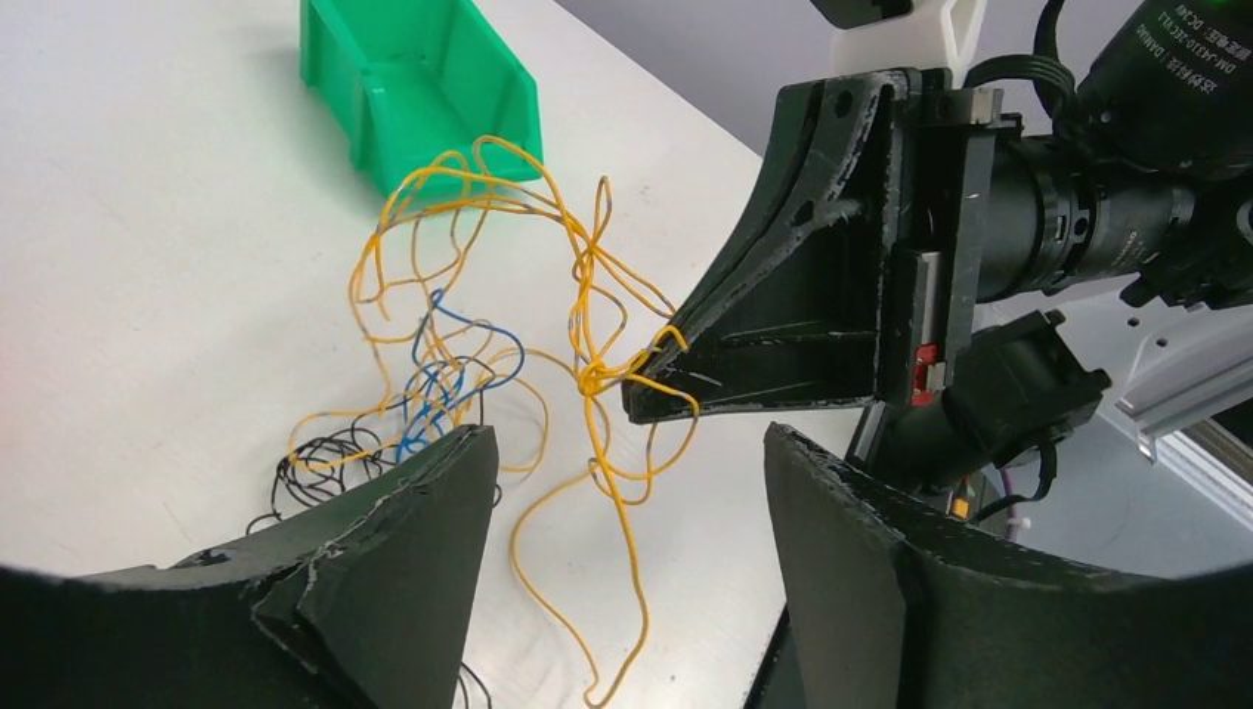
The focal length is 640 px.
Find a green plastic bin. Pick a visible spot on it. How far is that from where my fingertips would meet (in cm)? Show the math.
Where the fingertips would meet: at (628, 440), depth ≈ 14.9 cm
Green plastic bin: at (415, 73), depth ≈ 52.7 cm
Ahead = object depth - fingertip depth = 52.7 - 14.9 = 37.8 cm
Right of the fingertips ≈ -18.0 cm
Down from the fingertips ≈ -25.7 cm
Straight-line distance = √(ahead² + right² + down²) = √(37.8² + (-18.0)² + (-25.7)²) = 49.1 cm
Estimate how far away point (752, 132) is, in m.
0.733
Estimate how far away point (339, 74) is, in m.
0.425
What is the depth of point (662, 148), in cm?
61.7
